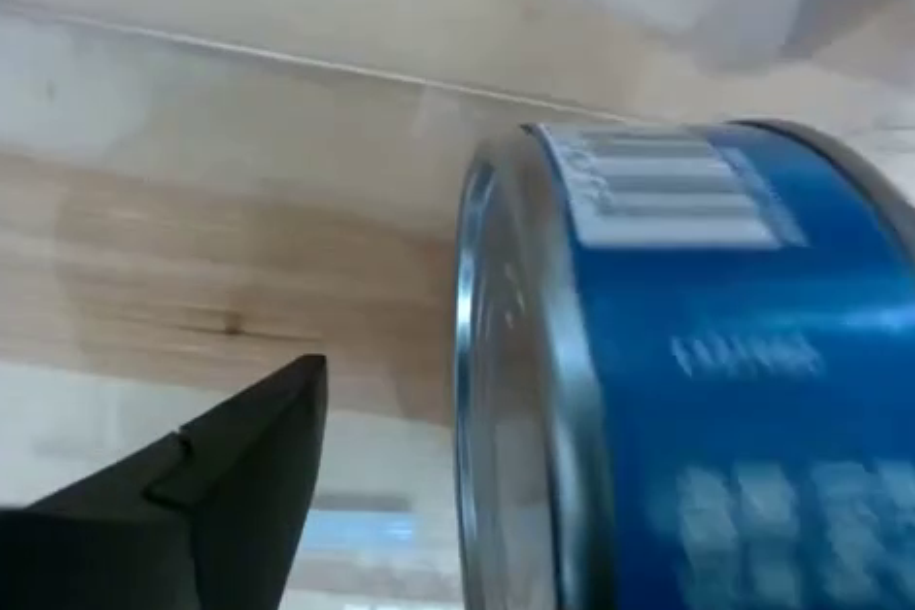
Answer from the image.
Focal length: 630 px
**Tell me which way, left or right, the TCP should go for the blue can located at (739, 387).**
From the hand's current position, the blue can located at (739, 387) is to the right.

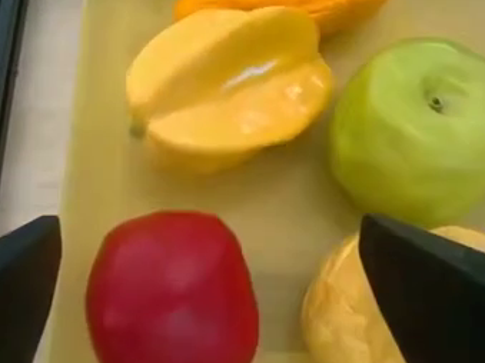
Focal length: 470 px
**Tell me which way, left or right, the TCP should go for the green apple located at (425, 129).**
From the hand's current position, the green apple located at (425, 129) is to the right.

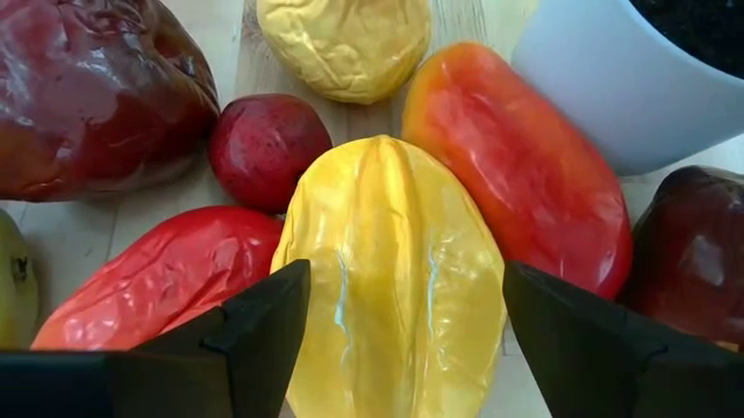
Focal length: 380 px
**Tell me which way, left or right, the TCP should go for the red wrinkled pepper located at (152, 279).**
From the hand's current position, the red wrinkled pepper located at (152, 279) is to the left.

